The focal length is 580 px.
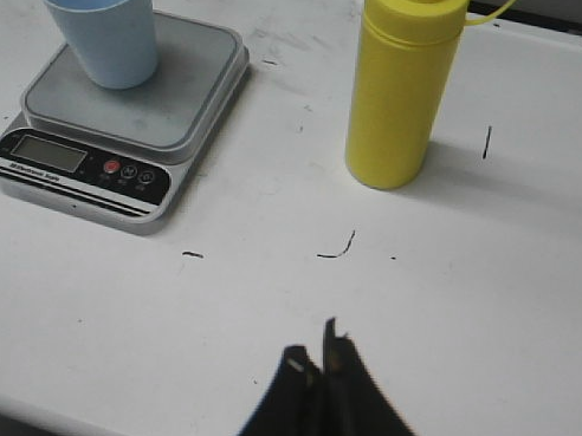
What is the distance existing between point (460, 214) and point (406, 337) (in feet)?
0.38

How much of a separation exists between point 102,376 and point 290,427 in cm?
32.9

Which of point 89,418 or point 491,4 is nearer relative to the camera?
point 89,418

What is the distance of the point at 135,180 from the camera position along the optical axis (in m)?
0.44

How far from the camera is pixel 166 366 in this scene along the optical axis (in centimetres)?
38.1

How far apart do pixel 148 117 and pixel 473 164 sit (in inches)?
10.38

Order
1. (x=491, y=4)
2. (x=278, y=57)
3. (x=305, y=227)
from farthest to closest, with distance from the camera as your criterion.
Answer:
(x=491, y=4) → (x=278, y=57) → (x=305, y=227)

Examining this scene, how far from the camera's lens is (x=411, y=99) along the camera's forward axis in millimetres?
378

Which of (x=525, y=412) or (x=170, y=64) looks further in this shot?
(x=170, y=64)

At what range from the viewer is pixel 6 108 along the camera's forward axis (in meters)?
0.51

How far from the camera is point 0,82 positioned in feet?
1.73

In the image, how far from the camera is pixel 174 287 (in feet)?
1.36

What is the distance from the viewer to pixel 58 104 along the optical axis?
0.46 meters

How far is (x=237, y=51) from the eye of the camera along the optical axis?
496 mm

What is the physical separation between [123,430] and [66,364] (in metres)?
0.06

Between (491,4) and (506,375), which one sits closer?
(506,375)

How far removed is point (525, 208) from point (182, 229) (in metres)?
0.27

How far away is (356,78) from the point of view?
0.40 m

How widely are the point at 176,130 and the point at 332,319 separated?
18.5 cm

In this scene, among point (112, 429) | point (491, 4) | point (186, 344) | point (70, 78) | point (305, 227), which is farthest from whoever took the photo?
point (491, 4)

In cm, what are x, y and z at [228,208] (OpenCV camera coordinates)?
(-4.8, -0.7, 45.2)

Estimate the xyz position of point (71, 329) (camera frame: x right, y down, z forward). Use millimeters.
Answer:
(-147, 75, 396)

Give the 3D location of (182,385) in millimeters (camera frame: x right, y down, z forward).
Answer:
(-69, 107, 374)
